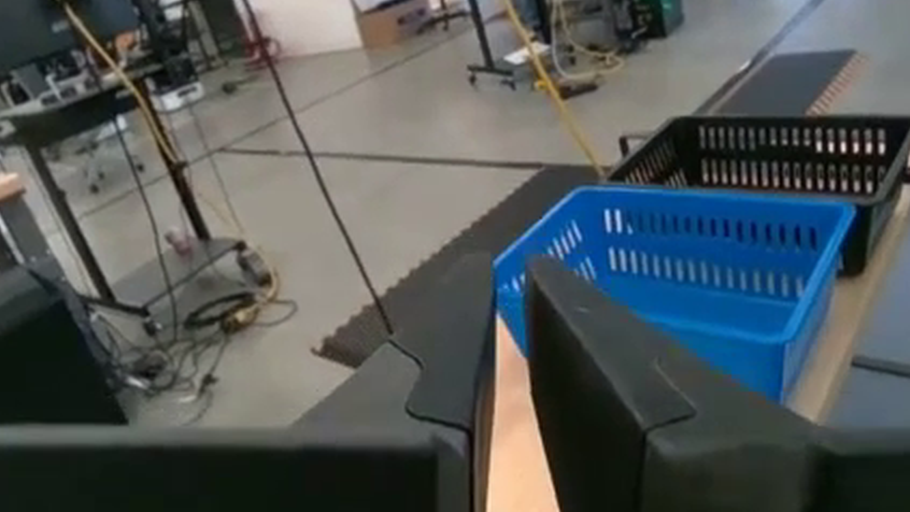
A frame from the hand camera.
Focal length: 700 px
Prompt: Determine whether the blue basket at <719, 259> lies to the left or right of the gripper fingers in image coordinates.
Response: right

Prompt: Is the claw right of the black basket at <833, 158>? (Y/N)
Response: N

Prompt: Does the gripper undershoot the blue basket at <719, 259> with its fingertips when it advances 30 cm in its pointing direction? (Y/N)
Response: N

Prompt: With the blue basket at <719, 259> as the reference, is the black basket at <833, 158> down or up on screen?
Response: up

